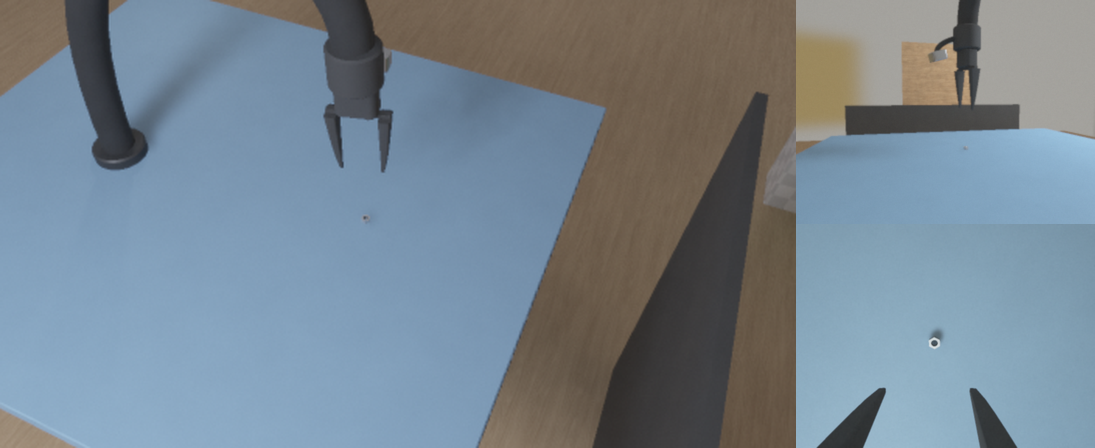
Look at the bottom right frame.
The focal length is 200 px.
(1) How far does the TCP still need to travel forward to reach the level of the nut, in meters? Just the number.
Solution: 0.11
